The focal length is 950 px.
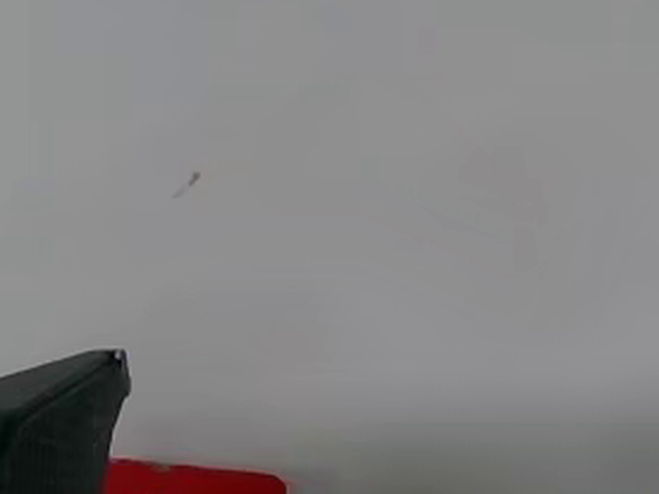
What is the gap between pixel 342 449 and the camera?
5.78 inches

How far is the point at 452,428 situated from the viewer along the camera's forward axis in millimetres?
150

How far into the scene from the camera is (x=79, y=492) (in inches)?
3.48

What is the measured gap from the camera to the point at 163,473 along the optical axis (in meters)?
0.130

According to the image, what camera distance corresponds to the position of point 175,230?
16.7 centimetres
